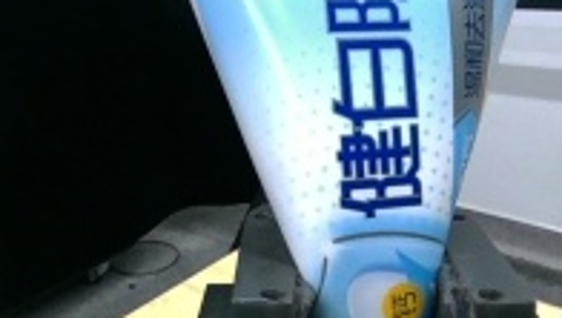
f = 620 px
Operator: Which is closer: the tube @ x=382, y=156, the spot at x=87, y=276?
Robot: Should be the tube @ x=382, y=156.
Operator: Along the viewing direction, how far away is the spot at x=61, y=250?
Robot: Maybe 5.0 feet.
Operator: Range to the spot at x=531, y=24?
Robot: Depth: 4.6 feet.
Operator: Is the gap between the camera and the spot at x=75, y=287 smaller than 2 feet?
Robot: No
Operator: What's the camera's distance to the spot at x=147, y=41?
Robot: I'd say 5.2 feet.
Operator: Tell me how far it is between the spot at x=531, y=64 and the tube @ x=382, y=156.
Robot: Around 4.8 feet, point to point.
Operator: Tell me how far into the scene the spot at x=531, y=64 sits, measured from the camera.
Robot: It's roughly 4.6 feet from the lens.
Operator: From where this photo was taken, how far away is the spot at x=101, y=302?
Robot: 5.3 feet, roughly.
